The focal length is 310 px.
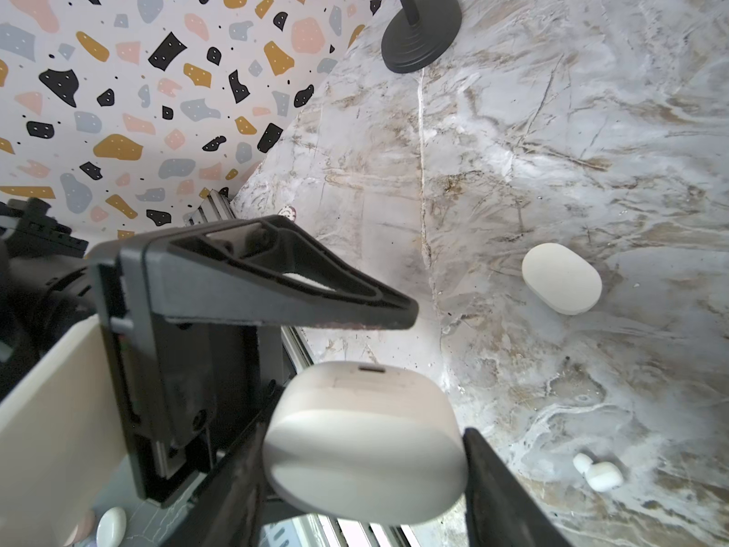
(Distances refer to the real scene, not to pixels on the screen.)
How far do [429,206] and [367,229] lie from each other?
81 millimetres

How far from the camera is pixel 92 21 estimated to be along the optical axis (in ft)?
1.305

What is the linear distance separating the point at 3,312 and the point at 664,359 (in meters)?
0.377

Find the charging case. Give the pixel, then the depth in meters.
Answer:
[361,455], 0.085 meters

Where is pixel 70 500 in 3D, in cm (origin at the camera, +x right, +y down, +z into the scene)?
(-8.4, 6.1, 8.8)

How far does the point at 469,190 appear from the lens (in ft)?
1.089

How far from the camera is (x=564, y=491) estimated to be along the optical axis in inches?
8.93

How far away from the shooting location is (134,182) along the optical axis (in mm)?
529

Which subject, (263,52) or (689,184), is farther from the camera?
(263,52)

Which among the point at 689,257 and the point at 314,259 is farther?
the point at 689,257

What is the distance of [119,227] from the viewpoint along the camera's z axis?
55.9 cm

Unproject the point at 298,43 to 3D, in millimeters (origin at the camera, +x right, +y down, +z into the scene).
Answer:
(-117, -379, 535)

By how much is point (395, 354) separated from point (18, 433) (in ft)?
0.907

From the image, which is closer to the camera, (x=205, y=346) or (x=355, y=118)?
(x=205, y=346)

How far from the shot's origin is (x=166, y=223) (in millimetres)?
598

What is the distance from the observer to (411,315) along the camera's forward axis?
0.106 metres

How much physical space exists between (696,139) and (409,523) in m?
0.342

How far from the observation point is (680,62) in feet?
0.874

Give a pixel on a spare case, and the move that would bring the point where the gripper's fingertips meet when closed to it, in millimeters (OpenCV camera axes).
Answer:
[561, 278], offset (158, -45, 149)
